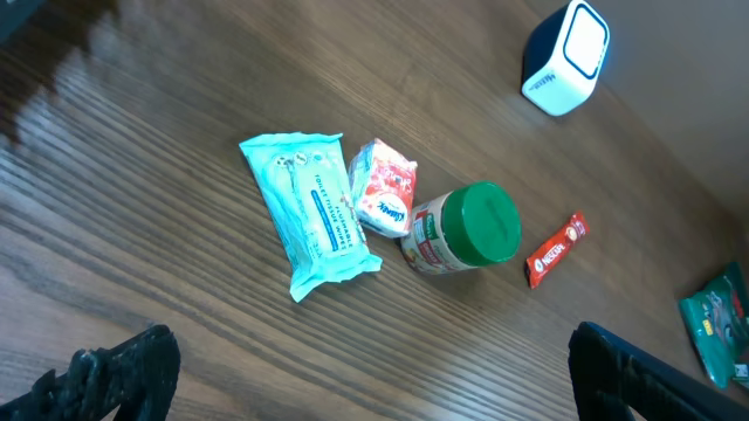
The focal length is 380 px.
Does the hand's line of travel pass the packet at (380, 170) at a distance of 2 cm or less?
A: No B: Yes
A
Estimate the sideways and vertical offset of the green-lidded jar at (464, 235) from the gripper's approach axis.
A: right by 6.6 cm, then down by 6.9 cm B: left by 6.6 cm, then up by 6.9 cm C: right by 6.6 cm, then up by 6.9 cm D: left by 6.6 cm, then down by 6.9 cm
A
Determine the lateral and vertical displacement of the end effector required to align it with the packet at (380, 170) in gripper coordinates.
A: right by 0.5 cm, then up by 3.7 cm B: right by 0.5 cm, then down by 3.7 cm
B
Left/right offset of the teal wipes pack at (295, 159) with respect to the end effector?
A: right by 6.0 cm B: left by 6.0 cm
B
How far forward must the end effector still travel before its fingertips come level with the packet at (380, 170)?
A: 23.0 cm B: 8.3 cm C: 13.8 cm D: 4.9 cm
A
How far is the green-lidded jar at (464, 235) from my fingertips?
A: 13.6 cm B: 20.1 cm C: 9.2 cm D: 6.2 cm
B
